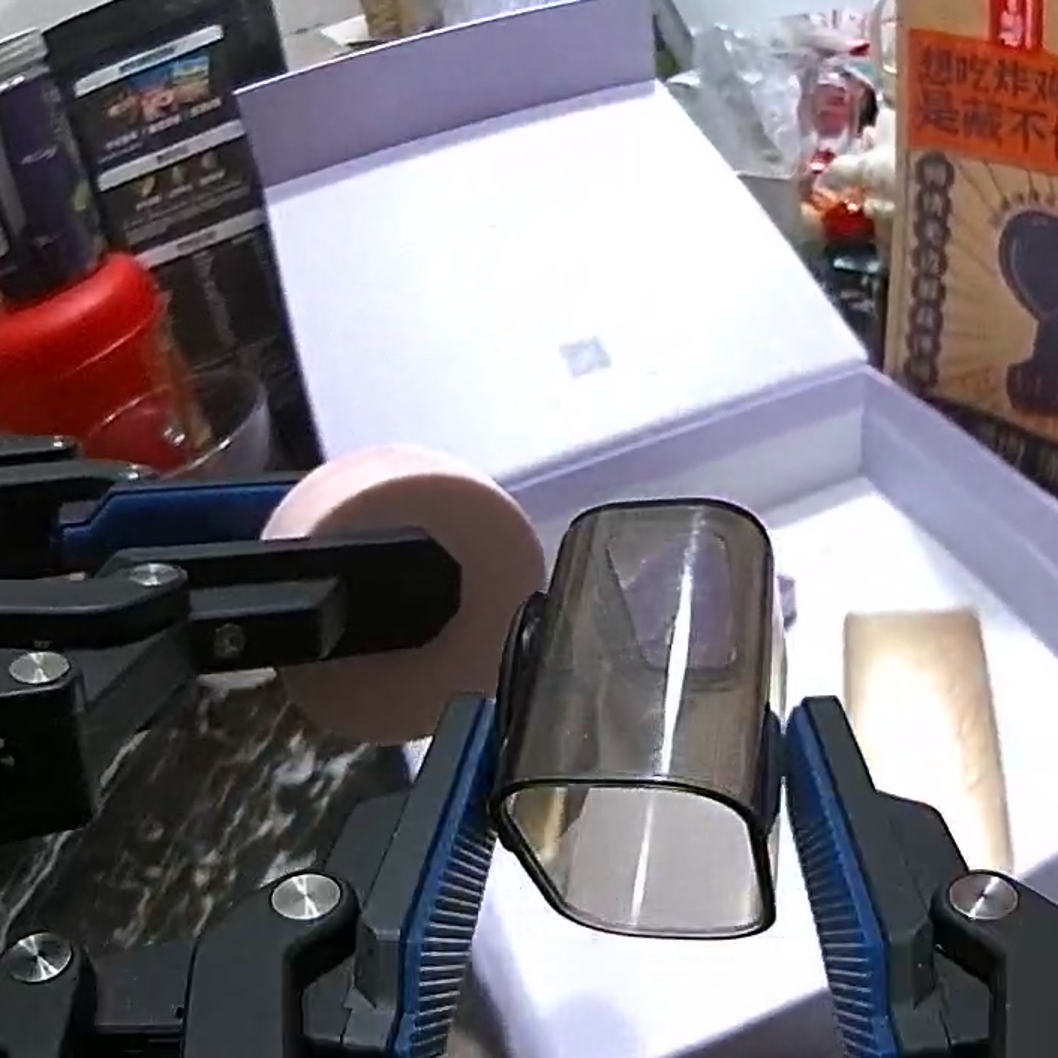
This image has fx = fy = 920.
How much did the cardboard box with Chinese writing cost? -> I can't tell what it cost from this photo.
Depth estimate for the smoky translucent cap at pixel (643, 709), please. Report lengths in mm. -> 92
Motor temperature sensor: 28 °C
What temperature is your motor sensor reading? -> My motor temperature sensor reads 28 °C.
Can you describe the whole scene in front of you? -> My gripper is holding a smoky, see-through plastic piece above an open pale box with a beige object inside. Another black and blue gripper reaches in from the left beside a round pink object, over a dark marbled surface. Behind them are a red container, a dark printed package and a brown carton with Chinese writing.
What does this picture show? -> It shows gripper jaws holding a tinted translucent plastic piece over an open pale box on a cluttered surface.
